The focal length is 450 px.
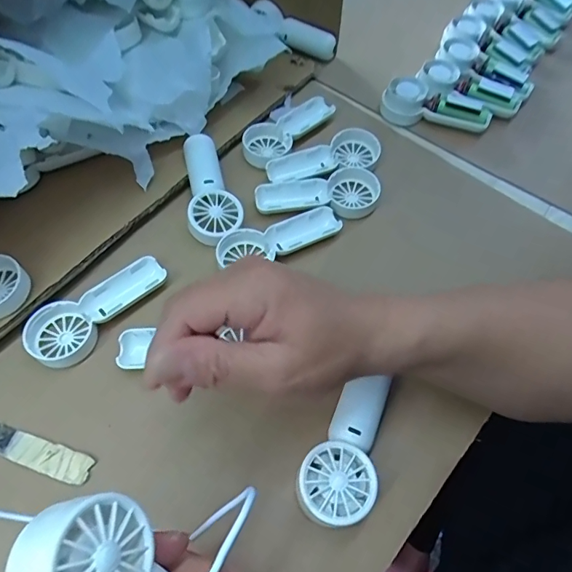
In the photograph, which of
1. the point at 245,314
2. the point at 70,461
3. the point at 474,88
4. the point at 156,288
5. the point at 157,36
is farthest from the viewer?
the point at 474,88

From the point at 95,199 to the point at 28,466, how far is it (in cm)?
22.8

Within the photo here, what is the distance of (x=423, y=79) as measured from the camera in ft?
1.531

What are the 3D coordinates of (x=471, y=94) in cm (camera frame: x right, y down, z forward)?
(19.4, -20.0, 47.2)

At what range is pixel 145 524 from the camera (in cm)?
19.8

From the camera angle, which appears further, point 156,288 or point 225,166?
point 225,166

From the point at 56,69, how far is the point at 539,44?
51.8 cm

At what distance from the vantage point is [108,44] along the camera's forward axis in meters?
0.402

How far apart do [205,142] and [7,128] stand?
16.2 centimetres

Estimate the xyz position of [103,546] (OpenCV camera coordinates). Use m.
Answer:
(-0.072, 0.103, 0.180)

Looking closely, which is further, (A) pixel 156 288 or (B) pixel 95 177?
(B) pixel 95 177

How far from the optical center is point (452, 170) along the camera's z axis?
452 millimetres

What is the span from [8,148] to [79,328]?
0.446ft

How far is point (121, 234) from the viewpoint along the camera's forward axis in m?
0.381

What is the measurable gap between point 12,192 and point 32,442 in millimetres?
166

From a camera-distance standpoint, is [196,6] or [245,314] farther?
[196,6]

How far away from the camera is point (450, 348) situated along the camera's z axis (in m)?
0.268

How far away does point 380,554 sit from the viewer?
282mm

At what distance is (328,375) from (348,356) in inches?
0.57

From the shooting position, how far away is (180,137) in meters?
0.421

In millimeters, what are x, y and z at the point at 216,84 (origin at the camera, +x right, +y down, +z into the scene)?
(-66, -190, 427)

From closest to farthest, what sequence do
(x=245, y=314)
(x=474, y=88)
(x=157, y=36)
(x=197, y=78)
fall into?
(x=245, y=314) → (x=197, y=78) → (x=157, y=36) → (x=474, y=88)

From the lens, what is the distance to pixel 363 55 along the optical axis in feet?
3.375
